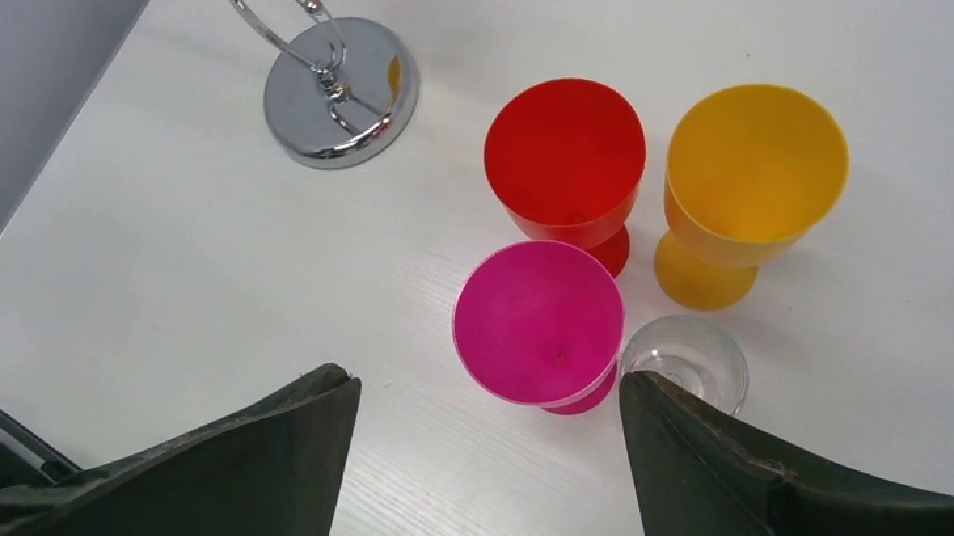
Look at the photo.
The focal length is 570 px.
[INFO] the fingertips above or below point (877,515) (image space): above
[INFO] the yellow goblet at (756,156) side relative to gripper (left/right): right
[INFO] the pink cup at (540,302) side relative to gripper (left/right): right
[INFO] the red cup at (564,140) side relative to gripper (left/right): right
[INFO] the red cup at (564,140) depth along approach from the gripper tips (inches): 8
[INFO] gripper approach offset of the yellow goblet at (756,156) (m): 0.19
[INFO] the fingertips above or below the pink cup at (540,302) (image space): below
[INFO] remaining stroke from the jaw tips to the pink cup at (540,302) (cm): 14
